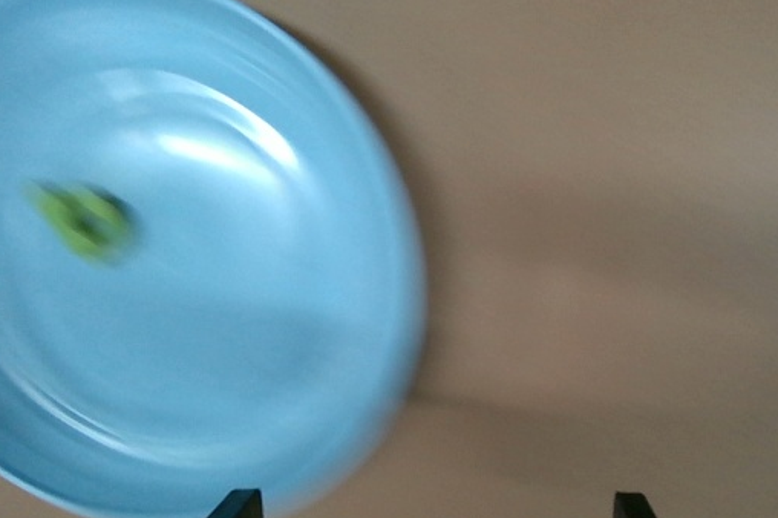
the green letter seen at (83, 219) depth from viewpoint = 21.6 centimetres.
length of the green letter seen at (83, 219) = 3.2 centimetres.
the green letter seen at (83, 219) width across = 2.2 centimetres.
